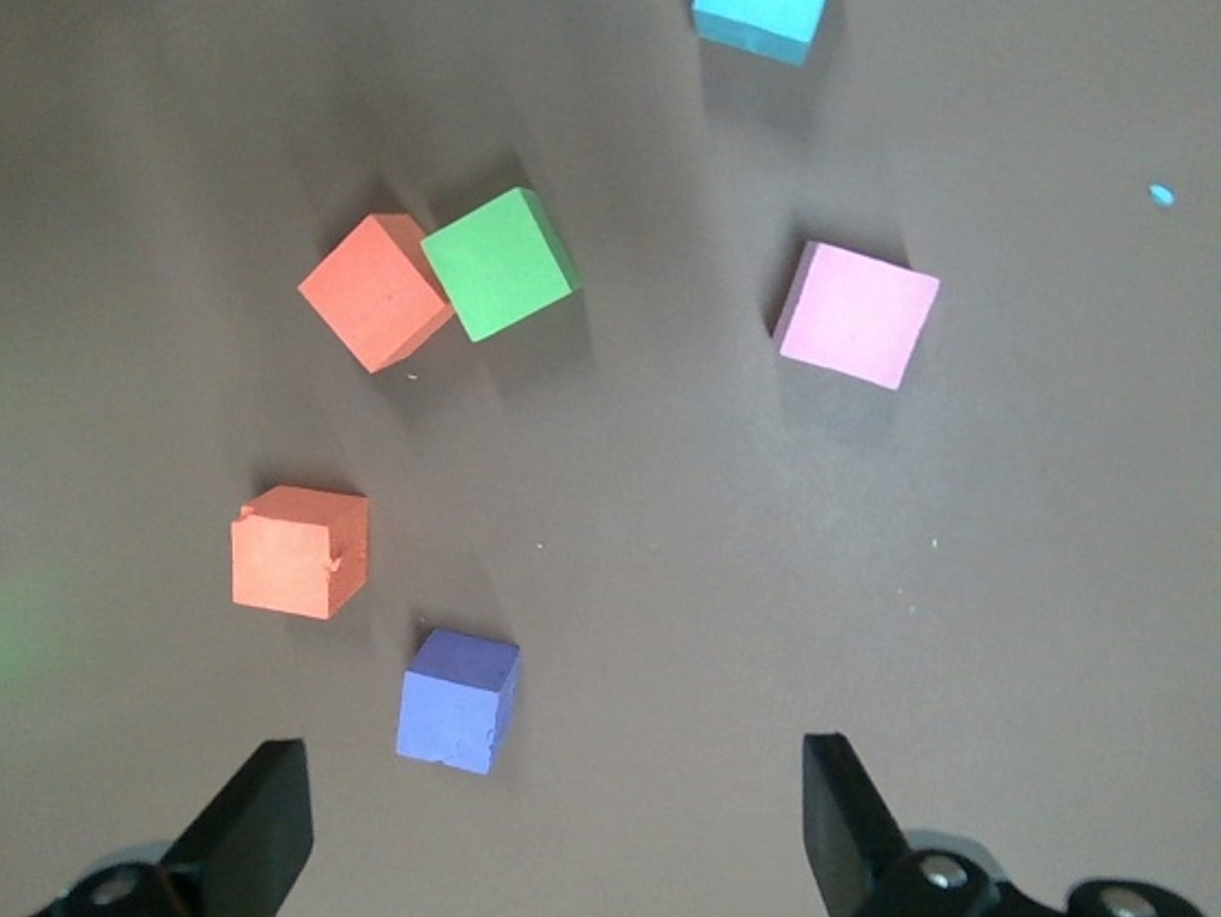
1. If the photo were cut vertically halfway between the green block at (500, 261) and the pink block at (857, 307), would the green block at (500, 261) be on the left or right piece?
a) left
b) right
a) left
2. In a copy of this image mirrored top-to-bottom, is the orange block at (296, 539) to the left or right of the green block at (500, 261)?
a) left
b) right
a) left
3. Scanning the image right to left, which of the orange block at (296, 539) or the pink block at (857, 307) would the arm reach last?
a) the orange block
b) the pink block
a) the orange block
